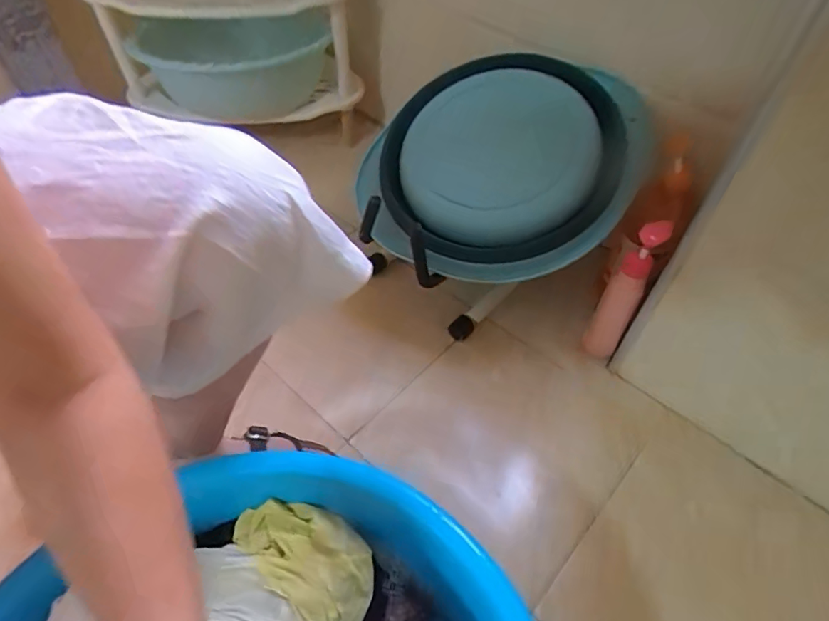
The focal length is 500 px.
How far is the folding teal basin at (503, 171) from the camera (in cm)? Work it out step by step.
Opposite edges: (358, 171), (646, 171)
Physical size ≈ 41.2 cm
Size in the image = 646 − 358 = 288 px
Distance from the camera = focal length × physical size / size in the image = 500 × 41.2 / 288 = 71.5 cm
